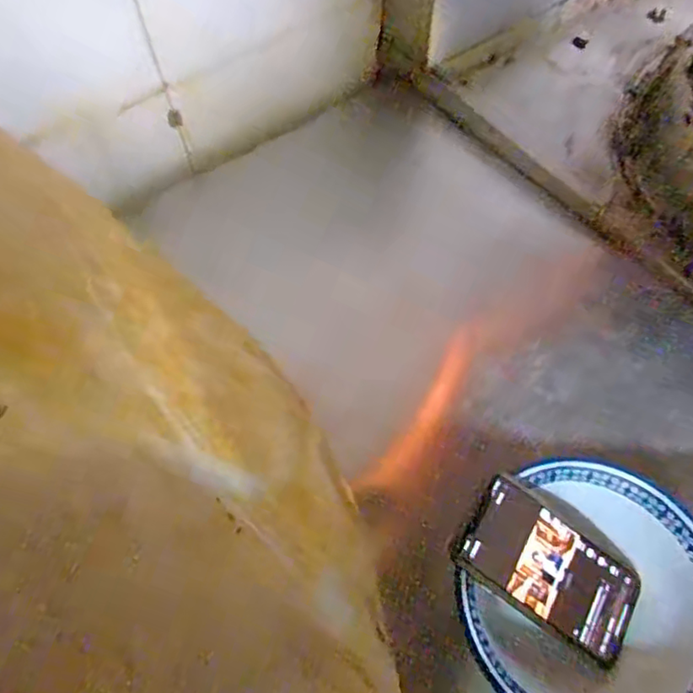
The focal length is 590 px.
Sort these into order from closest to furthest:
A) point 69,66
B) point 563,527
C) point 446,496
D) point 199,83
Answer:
1. point 563,527
2. point 446,496
3. point 69,66
4. point 199,83

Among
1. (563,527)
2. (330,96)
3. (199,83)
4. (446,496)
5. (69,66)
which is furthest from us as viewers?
(330,96)

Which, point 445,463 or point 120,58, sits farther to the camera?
point 120,58

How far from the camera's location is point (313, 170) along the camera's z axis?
0.808 m

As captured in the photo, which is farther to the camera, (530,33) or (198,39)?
(530,33)

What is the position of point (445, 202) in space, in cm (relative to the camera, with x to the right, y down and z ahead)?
(13.5, -19.6, 79.6)

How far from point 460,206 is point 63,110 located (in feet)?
1.636

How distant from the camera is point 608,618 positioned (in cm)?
44.4

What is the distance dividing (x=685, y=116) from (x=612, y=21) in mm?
288

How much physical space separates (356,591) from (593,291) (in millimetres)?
486

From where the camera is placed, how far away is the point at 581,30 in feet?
2.784

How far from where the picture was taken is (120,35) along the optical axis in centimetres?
64.1

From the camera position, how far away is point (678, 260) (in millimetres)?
703

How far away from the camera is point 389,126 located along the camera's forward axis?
81.0cm

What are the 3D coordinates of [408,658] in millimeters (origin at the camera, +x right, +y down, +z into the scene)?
(48, 242, 465)

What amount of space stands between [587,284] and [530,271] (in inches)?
2.82

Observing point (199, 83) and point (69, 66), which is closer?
point (69, 66)

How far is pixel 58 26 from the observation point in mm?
605

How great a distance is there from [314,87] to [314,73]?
0.018 metres

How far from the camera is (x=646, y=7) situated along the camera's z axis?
0.856 m

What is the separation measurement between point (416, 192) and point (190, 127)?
1.019 ft

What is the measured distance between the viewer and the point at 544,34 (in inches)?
33.79

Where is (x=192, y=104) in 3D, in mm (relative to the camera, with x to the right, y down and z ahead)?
(-194, -304, 730)
